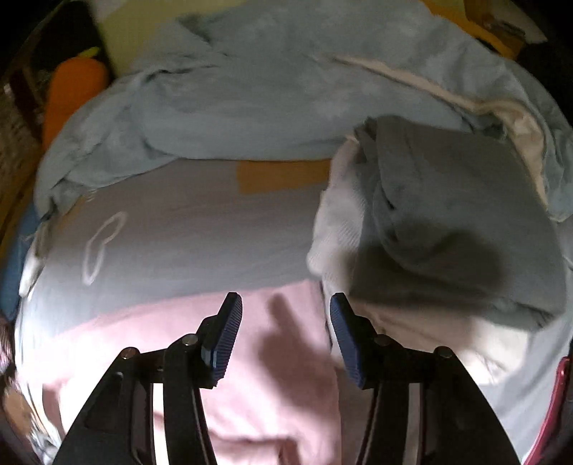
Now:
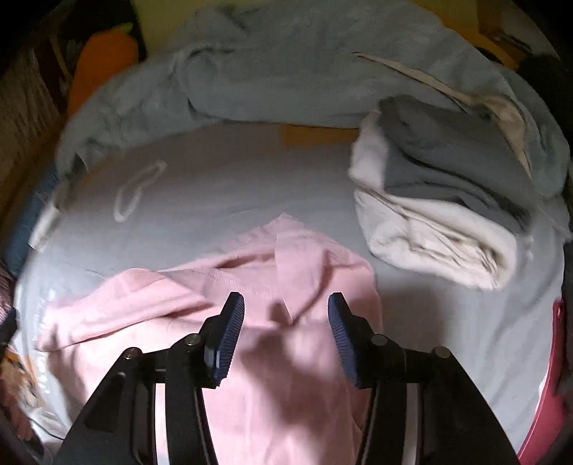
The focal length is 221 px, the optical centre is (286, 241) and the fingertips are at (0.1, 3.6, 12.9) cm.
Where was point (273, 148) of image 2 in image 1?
[232, 196]
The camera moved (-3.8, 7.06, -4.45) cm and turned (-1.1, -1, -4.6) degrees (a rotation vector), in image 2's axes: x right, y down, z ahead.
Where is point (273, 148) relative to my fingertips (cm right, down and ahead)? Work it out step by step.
In image 1: (232, 196)
Lens distortion: too large to triangulate
Estimated depth ≈ 29.5 cm
Right of the camera ≈ -1.8 cm
Down from the camera ≈ -13.2 cm
From the fingertips = (right, down, depth) − fingertips = (-1.8, -13.2, 29.5) − (0.1, 3.6, 12.9) = (-1.9, -16.8, 16.6) cm
Between the fingers? no
